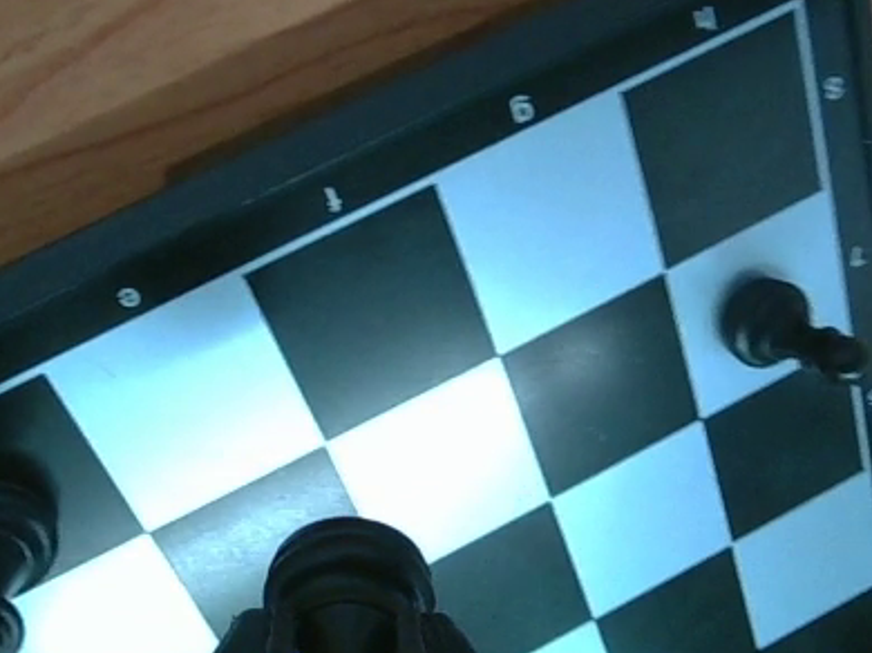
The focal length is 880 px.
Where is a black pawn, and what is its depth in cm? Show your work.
Pixel: (768, 329)
Edge pixels: (724, 314), (860, 341)
Size in the image = sqrt((860 - 724)^2 + (341 - 314)^2) = 139 px
True size ≈ 2.1 cm
Distance from the camera = focal length * true size / size in the image = 880 * 2.1 / 139 = 13.3 cm
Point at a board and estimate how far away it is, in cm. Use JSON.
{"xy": [430, 309], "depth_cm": 13.7}
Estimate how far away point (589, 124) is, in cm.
13.2
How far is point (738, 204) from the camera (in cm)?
14.4
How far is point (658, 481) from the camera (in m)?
0.161
